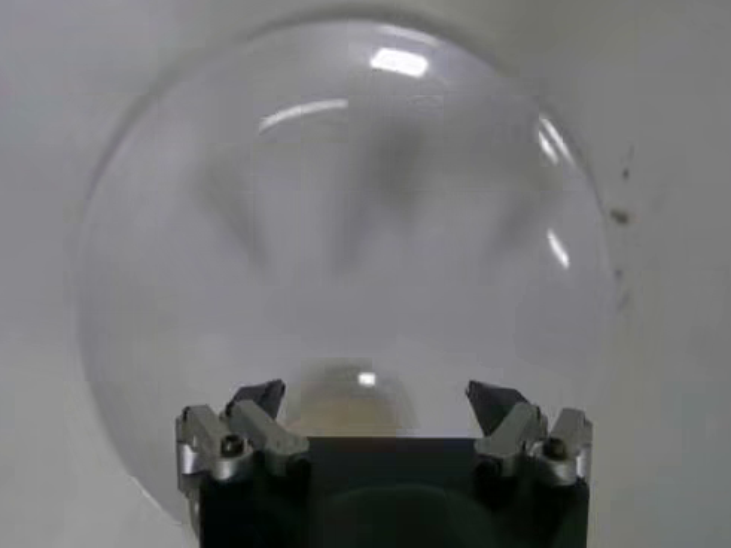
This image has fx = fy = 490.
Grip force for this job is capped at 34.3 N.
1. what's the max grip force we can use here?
The grip force limit is 34.3 N.
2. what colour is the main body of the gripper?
The gripper body is black.
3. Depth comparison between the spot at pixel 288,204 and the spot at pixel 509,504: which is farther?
the spot at pixel 288,204
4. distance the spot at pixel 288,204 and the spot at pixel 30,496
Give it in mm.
approx. 234 mm
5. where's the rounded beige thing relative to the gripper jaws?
between the two jaws, partly hidden by the gripper body
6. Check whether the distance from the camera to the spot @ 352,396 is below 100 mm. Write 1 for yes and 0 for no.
0
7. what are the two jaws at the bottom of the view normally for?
They're for grasping and holding objects.
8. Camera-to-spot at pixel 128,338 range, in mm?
approx. 277 mm
